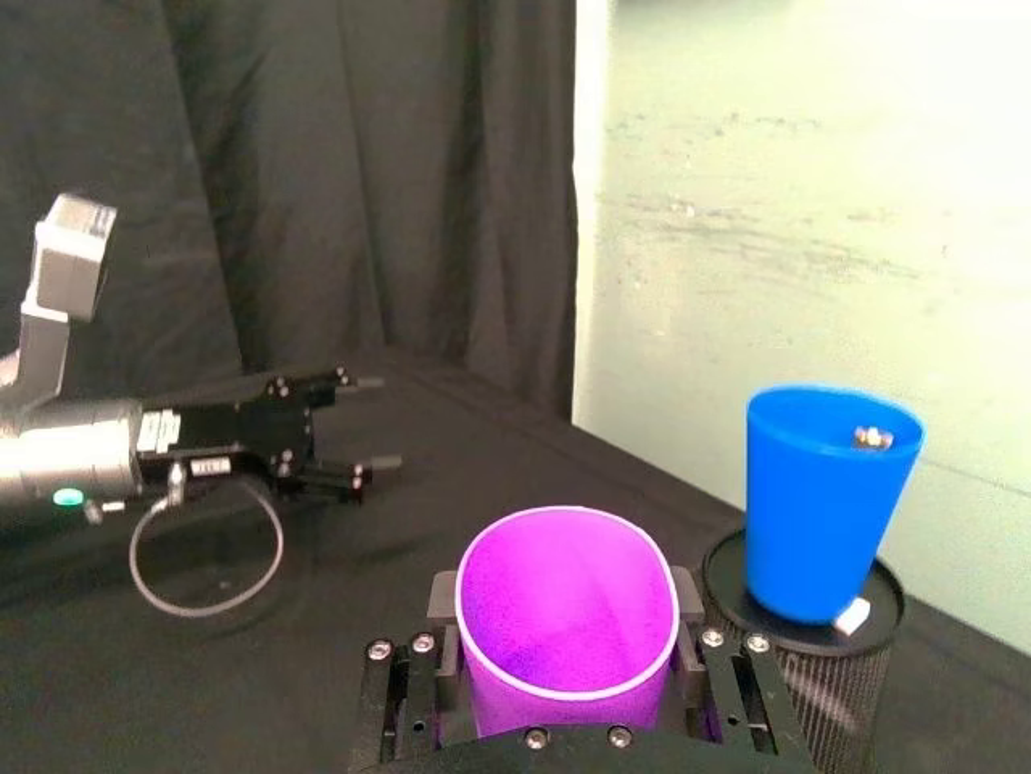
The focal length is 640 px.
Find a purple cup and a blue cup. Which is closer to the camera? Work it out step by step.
Purple cup: pixel (567, 608), depth ≈ 16.9 cm
Blue cup: pixel (825, 492), depth ≈ 22.2 cm
Comparison: 16.9 < 22.2
Answer: purple cup
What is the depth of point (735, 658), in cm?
13.6
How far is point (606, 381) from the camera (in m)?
1.043
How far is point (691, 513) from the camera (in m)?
0.506
